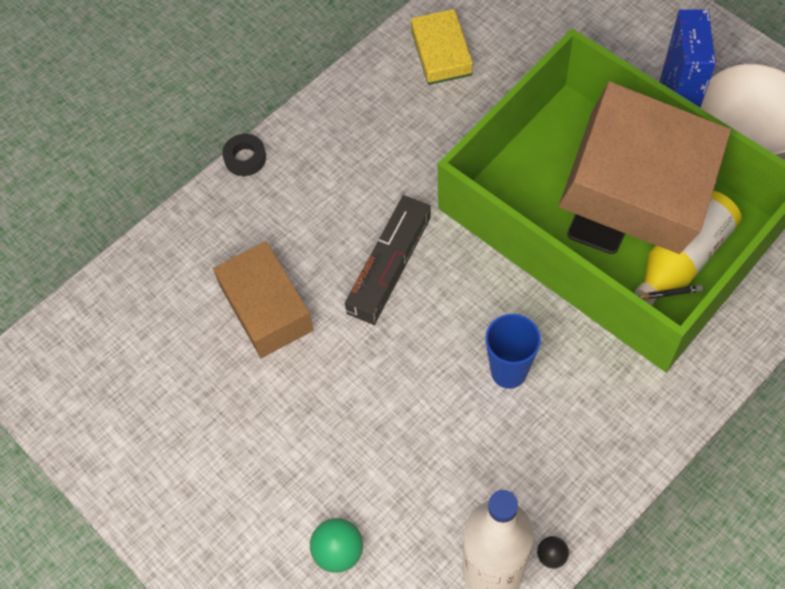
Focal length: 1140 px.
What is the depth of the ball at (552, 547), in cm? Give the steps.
Physical span ≈ 3.9 cm
Endpoints: (552, 536), (552, 568)
Apparent span = 568 − 536 = 32 px
Depth = focal length × physical span / apparent span = 1140 × 3.9 / 32 = 138.9 cm
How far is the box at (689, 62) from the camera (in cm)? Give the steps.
Physical span ≈ 11.9 cm
Endpoints: (681, 95), (704, 9)
Apparent span = √((704 − 681)² + (95 − 9)²) = 89 px
Depth = focal length × physical span / apparent span = 1140 × 11.9 / 89 = 152.4 cm
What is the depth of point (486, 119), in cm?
158.0
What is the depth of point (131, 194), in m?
2.42
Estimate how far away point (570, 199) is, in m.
1.50
